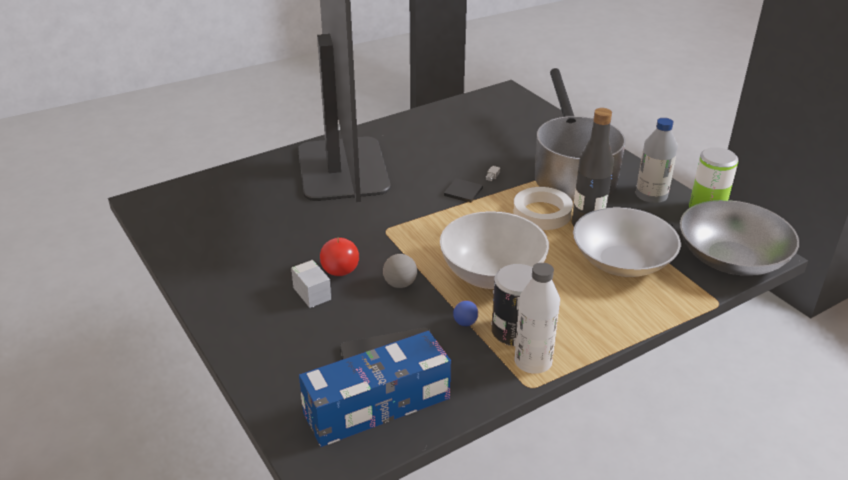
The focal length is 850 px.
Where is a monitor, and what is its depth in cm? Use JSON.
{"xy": [341, 107], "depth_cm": 152.7}
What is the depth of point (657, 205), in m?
1.630
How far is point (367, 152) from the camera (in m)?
1.771
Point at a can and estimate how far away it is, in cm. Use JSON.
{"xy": [713, 175], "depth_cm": 153.3}
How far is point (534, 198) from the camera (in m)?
1.631
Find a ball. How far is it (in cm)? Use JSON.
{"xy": [399, 270], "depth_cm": 139.2}
